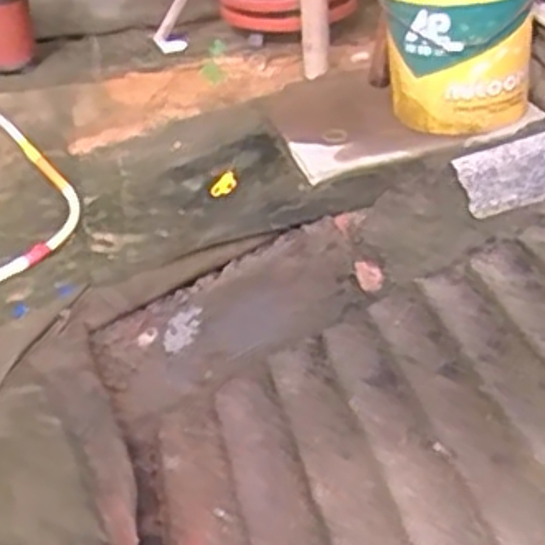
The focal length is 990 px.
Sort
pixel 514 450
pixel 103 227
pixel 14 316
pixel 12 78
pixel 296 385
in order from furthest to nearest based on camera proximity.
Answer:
pixel 12 78 → pixel 103 227 → pixel 14 316 → pixel 296 385 → pixel 514 450

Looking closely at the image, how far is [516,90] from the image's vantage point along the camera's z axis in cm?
178.7

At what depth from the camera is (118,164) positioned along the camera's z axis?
2.155 m

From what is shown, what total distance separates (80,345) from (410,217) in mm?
567

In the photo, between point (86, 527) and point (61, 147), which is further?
point (61, 147)

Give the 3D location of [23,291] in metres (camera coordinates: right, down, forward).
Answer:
(-0.447, 0.034, 1.787)

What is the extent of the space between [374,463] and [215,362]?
0.374 meters

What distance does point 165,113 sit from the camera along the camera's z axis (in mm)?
2245

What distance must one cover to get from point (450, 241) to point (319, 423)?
351mm

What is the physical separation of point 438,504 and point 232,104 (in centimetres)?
128.0

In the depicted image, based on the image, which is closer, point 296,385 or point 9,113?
point 296,385

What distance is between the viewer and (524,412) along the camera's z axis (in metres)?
1.120

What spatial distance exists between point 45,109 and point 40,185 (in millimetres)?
328

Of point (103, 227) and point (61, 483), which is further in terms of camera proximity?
point (103, 227)

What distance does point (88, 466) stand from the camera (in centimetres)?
134.9

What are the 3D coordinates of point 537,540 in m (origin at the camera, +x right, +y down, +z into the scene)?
(0.265, 0.268, 0.994)

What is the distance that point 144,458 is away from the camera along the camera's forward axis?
4.483 feet

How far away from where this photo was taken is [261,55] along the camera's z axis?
248.5 centimetres

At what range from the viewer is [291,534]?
1.157 metres

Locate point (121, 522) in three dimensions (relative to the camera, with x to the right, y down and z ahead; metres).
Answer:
(-0.186, 0.307, 1.228)

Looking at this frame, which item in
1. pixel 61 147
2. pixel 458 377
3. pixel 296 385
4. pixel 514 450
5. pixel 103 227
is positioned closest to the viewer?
pixel 514 450

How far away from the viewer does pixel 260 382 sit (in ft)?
4.518

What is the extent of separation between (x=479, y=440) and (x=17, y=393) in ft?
2.455
